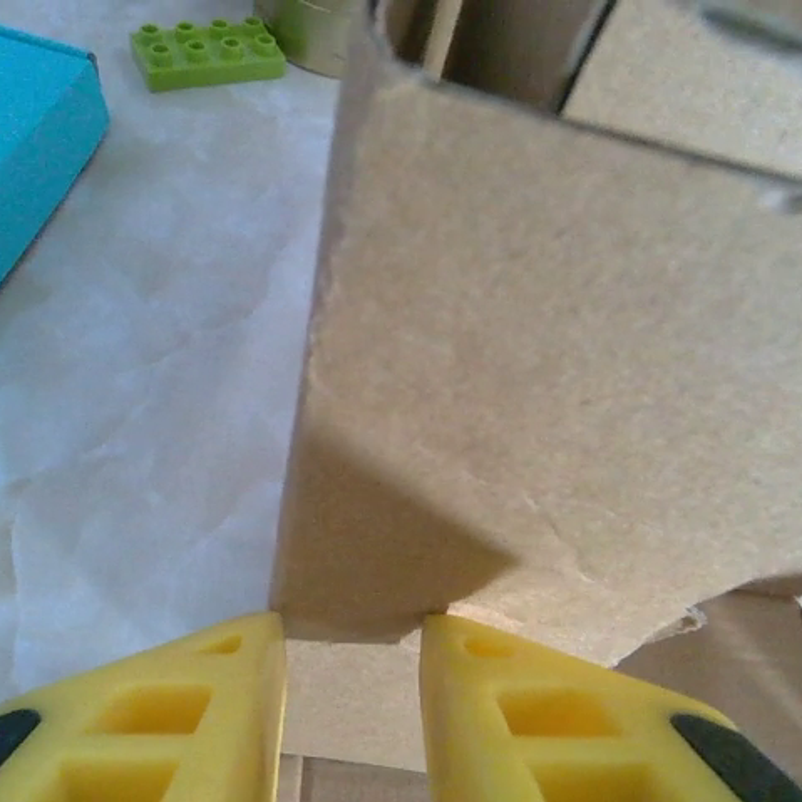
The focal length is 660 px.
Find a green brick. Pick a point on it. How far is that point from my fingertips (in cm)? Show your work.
Where the fingertips would meet: at (354, 647), depth ≈ 9.4 cm
Green brick: at (179, 57), depth ≈ 29.0 cm
Forward = object depth − fingertip depth = 29.0 − 9.4 = 19.6 cm
Right of the fingertips ≈ -7.6 cm
Down from the fingertips ≈ -19.0 cm
Total distance = √(forward² + right² + down²) = √(19.6² + (-7.6)² + (-19.0)²) = 28.3 cm
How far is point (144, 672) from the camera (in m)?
0.073
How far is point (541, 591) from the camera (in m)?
0.086
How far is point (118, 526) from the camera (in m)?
0.178
